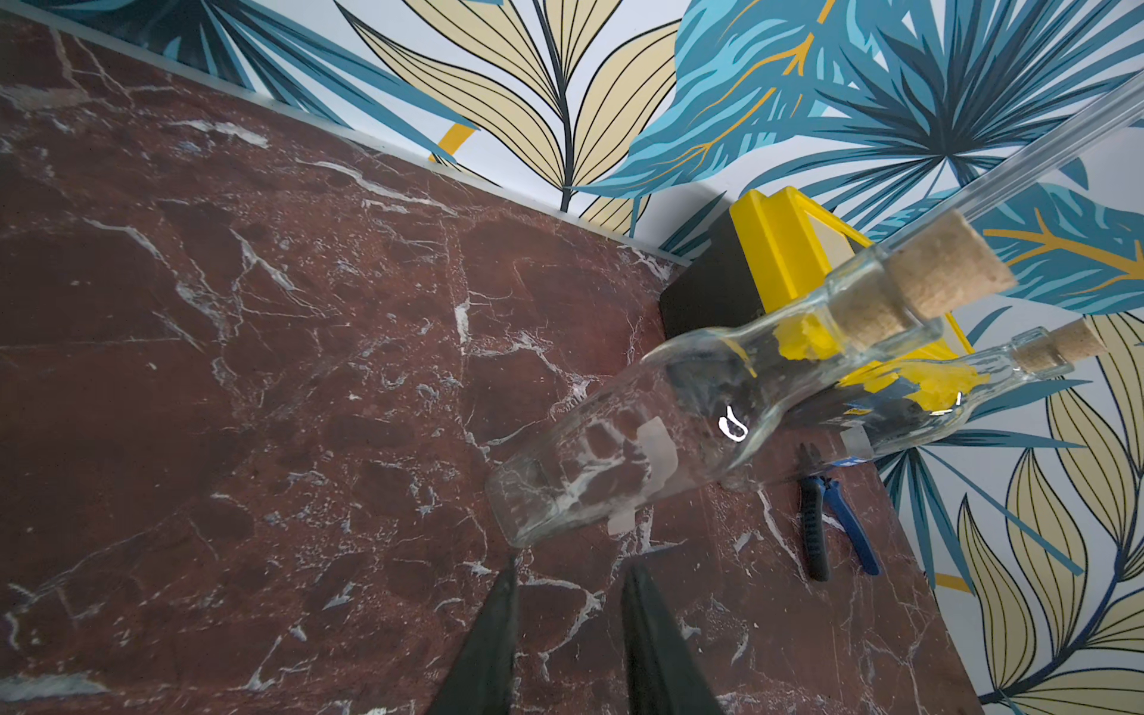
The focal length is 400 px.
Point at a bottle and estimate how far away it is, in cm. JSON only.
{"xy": [681, 418], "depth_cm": 15.4}
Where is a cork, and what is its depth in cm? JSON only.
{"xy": [947, 269], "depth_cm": 10.0}
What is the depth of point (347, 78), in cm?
35.9
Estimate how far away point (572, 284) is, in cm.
43.7
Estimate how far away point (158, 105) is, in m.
0.289
